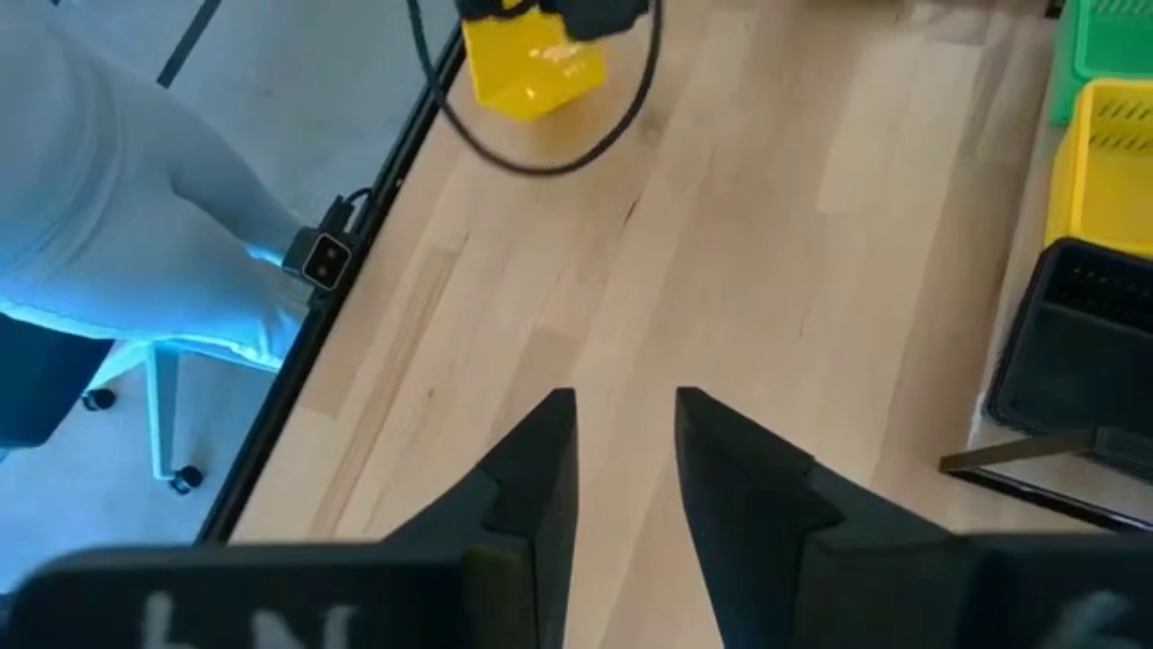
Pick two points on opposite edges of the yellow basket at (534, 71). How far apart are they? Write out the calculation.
Real size ~ 11.8 cm
Edge pixels: (473, 75), (598, 51)
Size in pixels = sqrt((598 - 473)**2 + (75 - 51)**2) = 127 px
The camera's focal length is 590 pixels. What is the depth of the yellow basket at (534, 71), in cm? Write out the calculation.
Depth = focal length * real size / size in pixels = 590 * 11.8 / 127 = 54.8 cm
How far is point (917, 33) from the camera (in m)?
0.522
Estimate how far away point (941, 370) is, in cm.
42.7
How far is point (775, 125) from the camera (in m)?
0.523
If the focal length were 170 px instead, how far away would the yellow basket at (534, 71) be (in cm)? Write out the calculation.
Depth = focal length * real size / size in pixels = 170 * 11.8 / 127 = 15.8 cm
